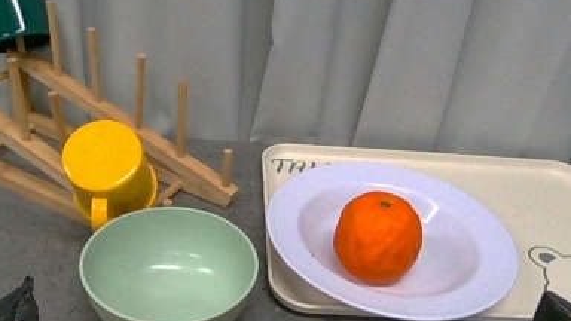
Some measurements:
Tell me if the orange at [379, 234] would slide into a 5 cm opening without touching the sides.
a: No
b: Yes
a: No
